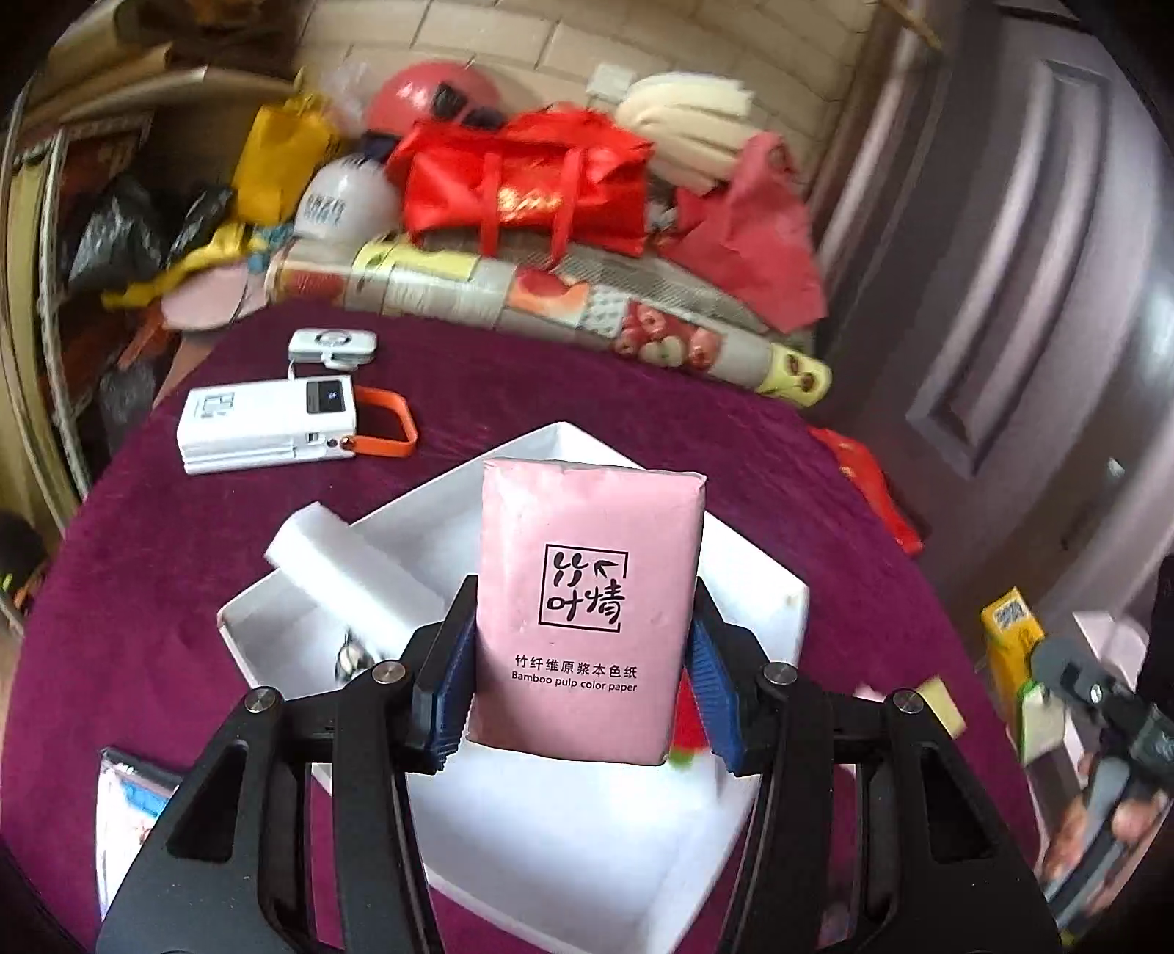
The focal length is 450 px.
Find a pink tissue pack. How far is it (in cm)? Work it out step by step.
Position in the image: (587, 610)
Endpoints: (478, 603), (690, 621)
Span in pixels = sqrt((690 - 478)^2 + (621 - 603)^2) = 213 px
Real span: about 4.5 cm
Depth = focal length * real span / span in pixels = 450 * 4.5 / 213 = 9.5 cm
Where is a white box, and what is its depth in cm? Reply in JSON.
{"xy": [762, 580], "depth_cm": 33.0}
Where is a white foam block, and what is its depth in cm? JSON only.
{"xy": [345, 566], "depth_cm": 17.7}
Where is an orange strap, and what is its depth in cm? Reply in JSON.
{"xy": [407, 425], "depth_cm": 36.1}
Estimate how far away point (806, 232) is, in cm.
64.1
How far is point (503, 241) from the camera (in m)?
0.583
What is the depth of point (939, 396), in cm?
67.3
